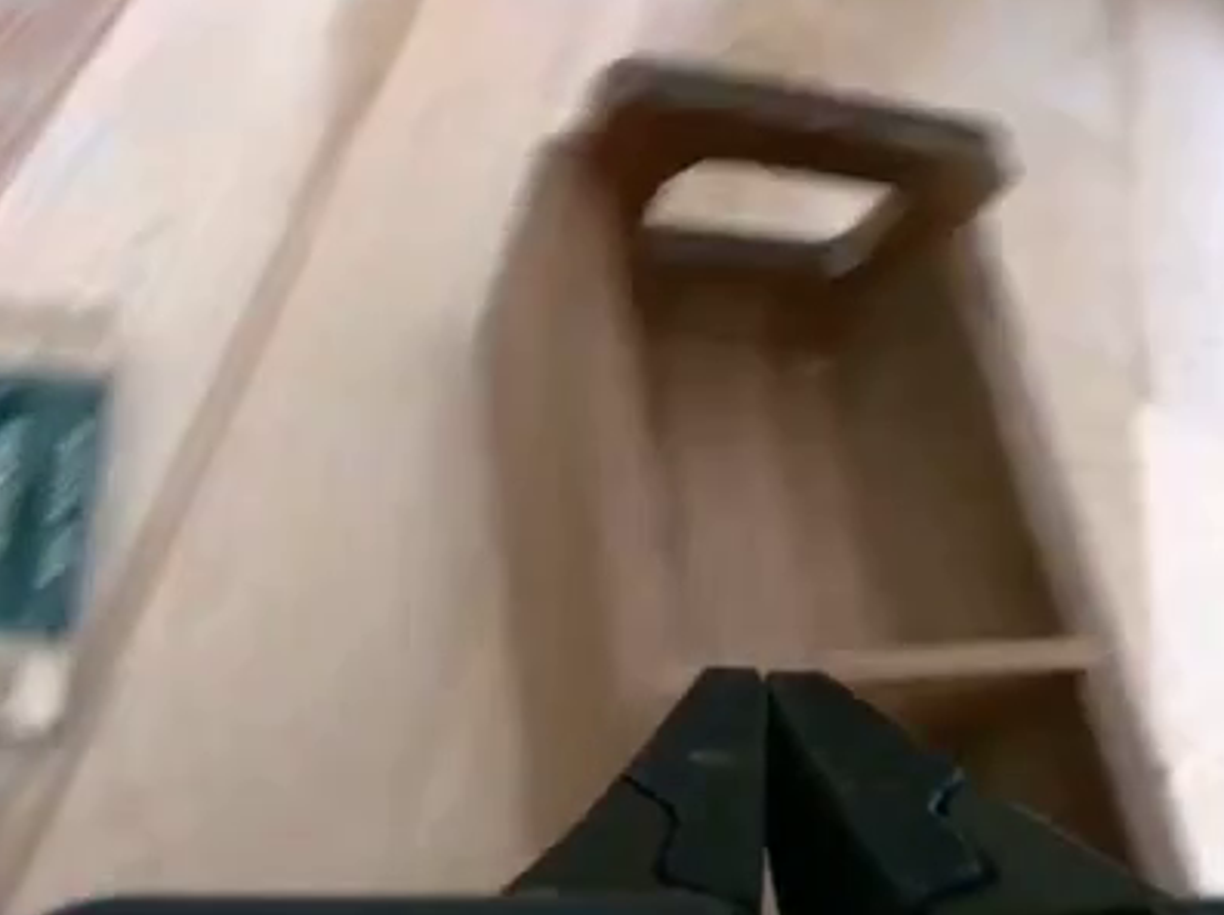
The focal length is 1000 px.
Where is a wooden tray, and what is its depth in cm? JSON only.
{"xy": [775, 488], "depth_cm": 19.7}
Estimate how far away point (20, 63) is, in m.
0.178
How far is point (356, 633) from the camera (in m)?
0.158
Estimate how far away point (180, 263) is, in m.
0.173
